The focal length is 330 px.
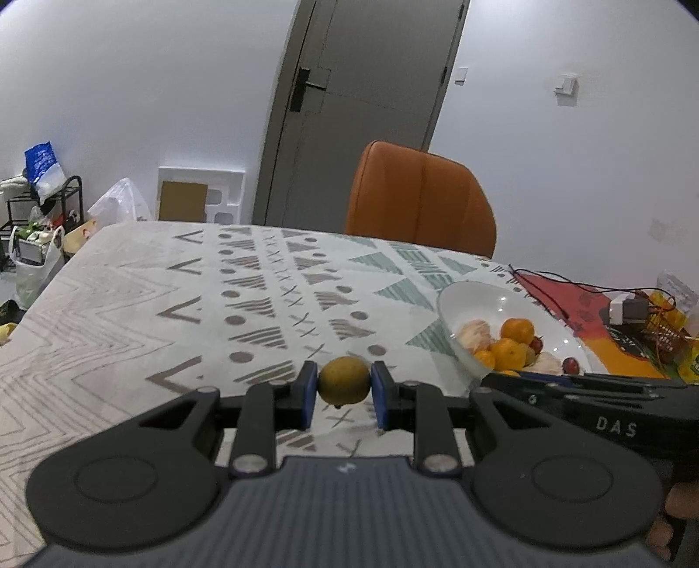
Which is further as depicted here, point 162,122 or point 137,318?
point 162,122

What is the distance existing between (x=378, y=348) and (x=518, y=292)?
0.34m

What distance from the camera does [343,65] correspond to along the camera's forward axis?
1340 mm

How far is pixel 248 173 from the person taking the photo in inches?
60.03

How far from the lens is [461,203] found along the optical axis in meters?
0.85

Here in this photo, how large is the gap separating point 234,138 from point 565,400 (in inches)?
65.02

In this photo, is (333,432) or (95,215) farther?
(95,215)

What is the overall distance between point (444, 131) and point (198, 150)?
128.5 cm

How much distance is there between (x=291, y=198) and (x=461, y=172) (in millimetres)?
1034

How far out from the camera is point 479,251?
861 millimetres

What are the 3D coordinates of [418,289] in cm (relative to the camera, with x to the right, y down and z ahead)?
(9.5, -0.2, 41.9)

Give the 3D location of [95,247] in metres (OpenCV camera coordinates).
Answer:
(-0.319, -0.055, 0.321)

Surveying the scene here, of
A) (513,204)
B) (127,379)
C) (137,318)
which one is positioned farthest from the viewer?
(513,204)

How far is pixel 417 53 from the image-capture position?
1.37m

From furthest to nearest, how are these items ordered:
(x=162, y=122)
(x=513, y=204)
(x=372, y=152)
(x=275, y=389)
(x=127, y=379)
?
(x=162, y=122), (x=513, y=204), (x=372, y=152), (x=127, y=379), (x=275, y=389)

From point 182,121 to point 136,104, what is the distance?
0.28m

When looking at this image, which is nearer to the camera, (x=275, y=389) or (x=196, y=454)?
(x=196, y=454)

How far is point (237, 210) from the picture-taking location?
1579 mm

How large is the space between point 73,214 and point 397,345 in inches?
71.13

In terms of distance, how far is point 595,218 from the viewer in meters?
0.80

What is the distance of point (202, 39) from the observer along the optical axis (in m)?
1.08

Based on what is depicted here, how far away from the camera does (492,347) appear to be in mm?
300

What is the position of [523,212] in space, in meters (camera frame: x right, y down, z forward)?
(0.690, -0.307, 1.105)
